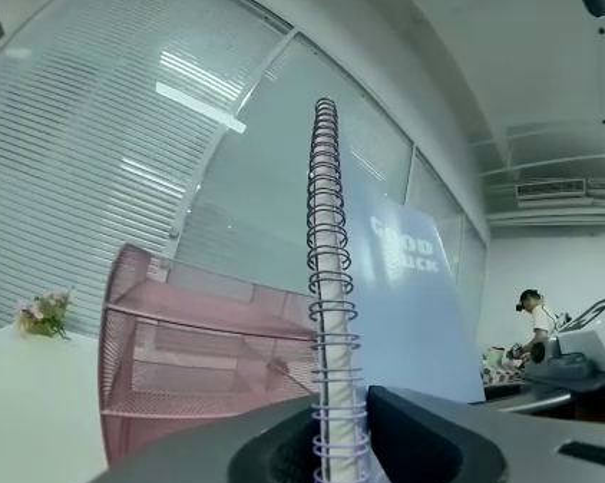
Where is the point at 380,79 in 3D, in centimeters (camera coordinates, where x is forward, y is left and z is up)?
(130.3, -47.5, 115.6)

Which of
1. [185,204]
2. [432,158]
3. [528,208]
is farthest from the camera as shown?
[528,208]

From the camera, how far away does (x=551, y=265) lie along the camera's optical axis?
157.2 centimetres

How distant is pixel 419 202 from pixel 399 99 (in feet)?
2.626

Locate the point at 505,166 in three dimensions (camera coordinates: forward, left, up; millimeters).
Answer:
(2021, -2531, 1108)

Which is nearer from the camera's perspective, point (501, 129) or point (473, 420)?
point (473, 420)

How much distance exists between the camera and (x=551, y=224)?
1626mm

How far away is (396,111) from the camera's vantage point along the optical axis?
4.441 ft

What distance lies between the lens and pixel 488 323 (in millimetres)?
1958

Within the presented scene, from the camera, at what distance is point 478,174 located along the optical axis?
86.36 inches

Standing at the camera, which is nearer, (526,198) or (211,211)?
(211,211)

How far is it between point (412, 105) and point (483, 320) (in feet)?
8.606

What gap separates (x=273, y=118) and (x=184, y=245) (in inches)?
24.36

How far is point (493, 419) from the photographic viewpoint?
0.120 ft

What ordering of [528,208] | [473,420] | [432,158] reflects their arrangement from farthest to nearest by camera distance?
[528,208], [432,158], [473,420]

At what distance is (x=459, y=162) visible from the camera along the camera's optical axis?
1888 mm

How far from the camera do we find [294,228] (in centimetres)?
91.7

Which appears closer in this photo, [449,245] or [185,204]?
[185,204]

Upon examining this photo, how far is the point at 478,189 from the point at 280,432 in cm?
312.6

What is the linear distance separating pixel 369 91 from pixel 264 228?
1.122 metres

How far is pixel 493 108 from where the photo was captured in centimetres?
158.5

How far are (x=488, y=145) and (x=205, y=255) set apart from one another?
3092 mm

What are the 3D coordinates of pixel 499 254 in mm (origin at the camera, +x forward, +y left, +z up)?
(2183, -2645, -84)
